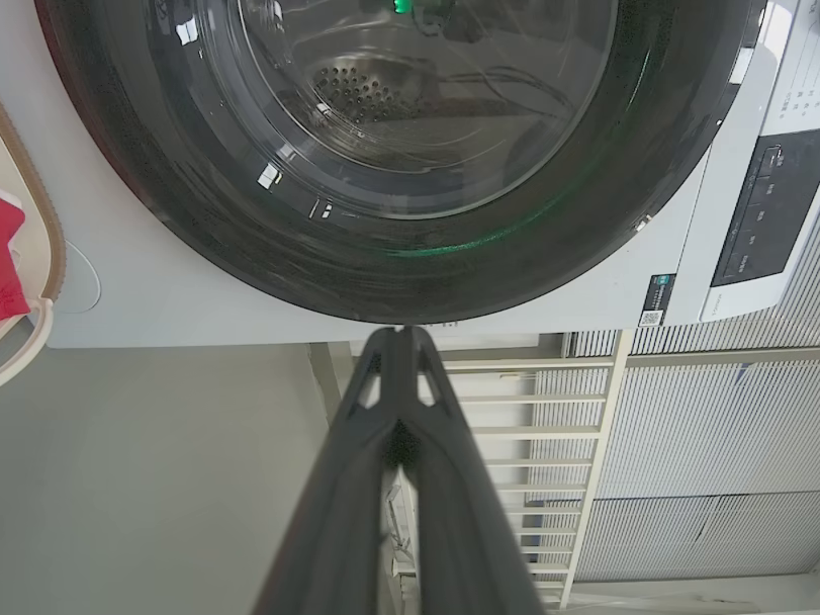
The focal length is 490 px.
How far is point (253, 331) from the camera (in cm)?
49.2
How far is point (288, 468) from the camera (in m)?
1.283
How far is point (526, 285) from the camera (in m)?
0.409
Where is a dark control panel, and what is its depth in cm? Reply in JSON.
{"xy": [775, 204], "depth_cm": 42.0}
